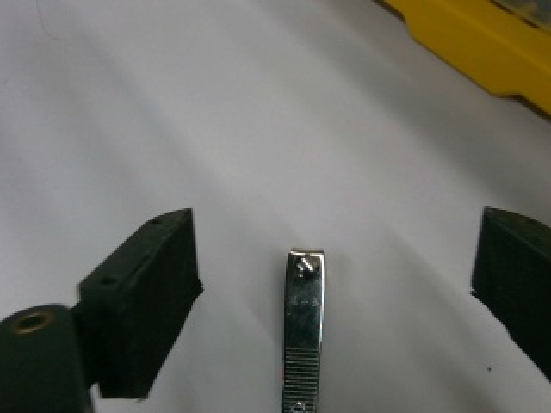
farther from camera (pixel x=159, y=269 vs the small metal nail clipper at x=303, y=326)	small metal nail clipper at x=303, y=326
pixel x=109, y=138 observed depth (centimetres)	15.6
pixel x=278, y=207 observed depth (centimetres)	13.5
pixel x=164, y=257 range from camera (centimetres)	7.7
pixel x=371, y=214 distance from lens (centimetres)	13.1
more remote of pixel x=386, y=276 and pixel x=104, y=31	pixel x=104, y=31
